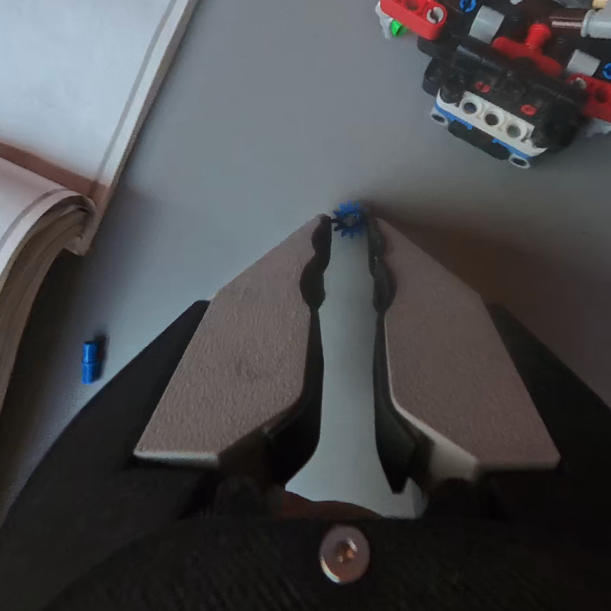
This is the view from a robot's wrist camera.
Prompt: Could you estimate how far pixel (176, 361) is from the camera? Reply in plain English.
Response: Maybe 8.5 cm.

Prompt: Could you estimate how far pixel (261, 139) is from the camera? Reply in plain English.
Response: Maybe 15.7 cm.

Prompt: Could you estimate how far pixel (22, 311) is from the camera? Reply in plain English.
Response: Maybe 15.7 cm.

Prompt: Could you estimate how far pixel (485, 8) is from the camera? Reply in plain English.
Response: Maybe 11.1 cm.

